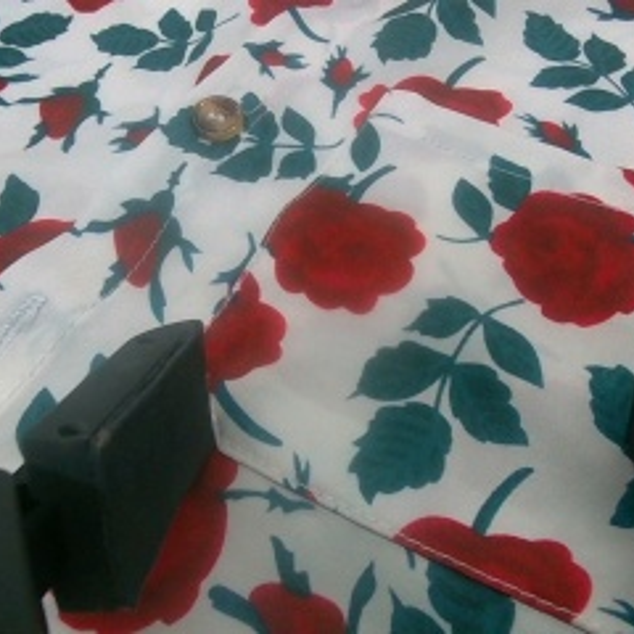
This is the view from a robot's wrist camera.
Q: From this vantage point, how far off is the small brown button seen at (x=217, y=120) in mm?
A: 144
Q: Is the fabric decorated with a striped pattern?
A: No, it has a floral print.
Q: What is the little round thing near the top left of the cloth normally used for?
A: Fastening a garment closed.
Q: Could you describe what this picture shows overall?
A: A white fabric garment printed with red roses and dark green leaves fills the view, with stitched seams and a small round button visible. A dark, blocky gripper finger reaches in from the lower left.
